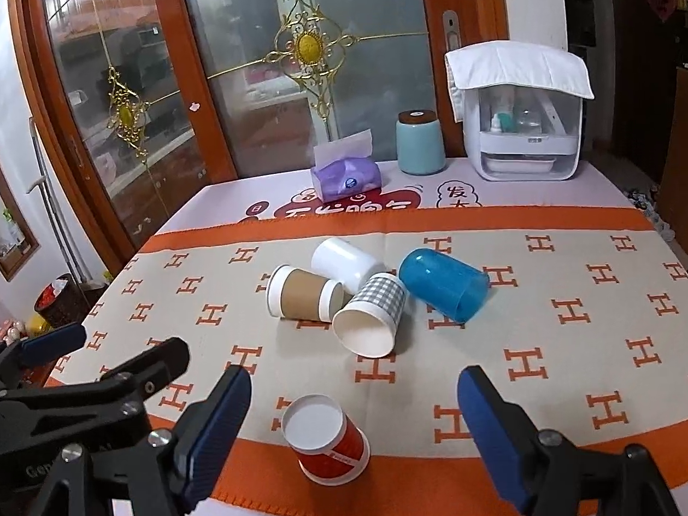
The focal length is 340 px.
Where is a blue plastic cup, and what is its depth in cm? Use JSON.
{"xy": [439, 280], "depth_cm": 39.3}
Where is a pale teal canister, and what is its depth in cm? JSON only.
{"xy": [418, 136], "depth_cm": 67.6}
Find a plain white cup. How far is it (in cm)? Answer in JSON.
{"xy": [339, 260], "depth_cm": 45.5}
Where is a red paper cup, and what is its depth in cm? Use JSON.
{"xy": [330, 445], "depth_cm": 24.0}
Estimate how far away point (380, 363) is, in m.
0.380
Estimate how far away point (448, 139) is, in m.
0.783
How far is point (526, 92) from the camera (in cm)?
53.5
